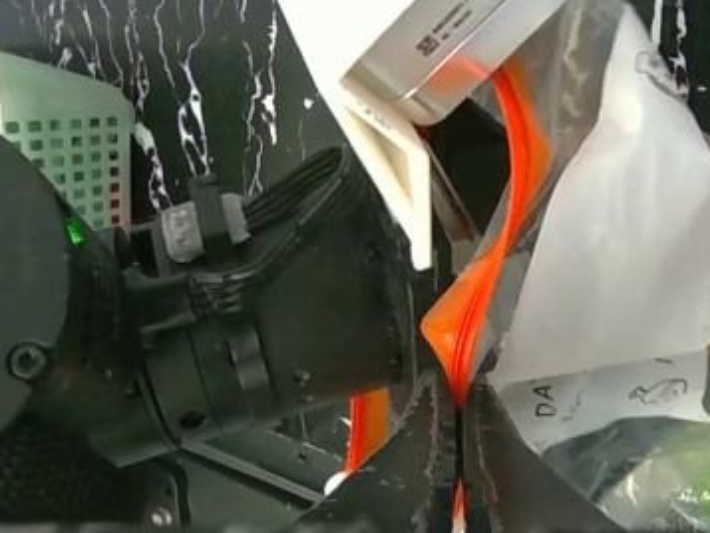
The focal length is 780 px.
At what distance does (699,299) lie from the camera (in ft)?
0.471

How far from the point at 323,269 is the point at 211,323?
0.027m

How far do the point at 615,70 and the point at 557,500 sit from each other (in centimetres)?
8.9

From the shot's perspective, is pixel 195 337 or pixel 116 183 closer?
pixel 195 337

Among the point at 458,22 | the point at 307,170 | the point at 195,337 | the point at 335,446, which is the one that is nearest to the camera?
the point at 458,22

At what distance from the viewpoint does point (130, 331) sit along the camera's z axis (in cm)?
16.7

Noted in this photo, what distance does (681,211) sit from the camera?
0.447ft

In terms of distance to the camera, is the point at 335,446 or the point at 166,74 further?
the point at 166,74

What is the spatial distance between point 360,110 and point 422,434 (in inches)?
2.18

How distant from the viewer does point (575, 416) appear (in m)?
0.147

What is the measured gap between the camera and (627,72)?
13.9 cm

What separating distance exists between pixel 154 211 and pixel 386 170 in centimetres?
41.6

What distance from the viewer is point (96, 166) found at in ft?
1.653

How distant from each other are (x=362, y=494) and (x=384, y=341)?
9.7 cm

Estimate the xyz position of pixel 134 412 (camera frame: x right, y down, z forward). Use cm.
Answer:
(-4.7, 3.2, 17.5)

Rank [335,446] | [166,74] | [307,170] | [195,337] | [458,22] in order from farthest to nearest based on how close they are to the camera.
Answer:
1. [166,74]
2. [335,446]
3. [307,170]
4. [195,337]
5. [458,22]

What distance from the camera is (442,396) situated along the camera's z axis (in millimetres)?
127

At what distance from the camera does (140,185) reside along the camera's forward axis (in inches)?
21.25

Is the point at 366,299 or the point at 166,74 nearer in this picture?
the point at 366,299

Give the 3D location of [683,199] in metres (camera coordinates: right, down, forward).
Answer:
(0.060, -0.012, 0.135)

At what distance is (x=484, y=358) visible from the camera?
13.5 cm

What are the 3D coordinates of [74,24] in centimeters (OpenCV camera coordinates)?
(-18.8, -16.4, 56.4)

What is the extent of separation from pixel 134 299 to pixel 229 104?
307 millimetres
